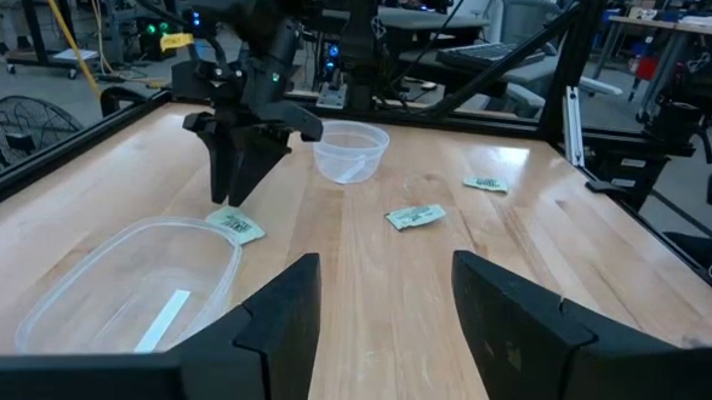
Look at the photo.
**Say how far the tool tip is from the round container at (346, 159). Use meters.**
approximately 0.394 m

**After a 0.55 m push forward along its pointing axis, is the end effector still shy of the pale green packet at (415, 216)?**
no

**Do you need to move left to be aligned with the pale green packet at (415, 216)?**
no

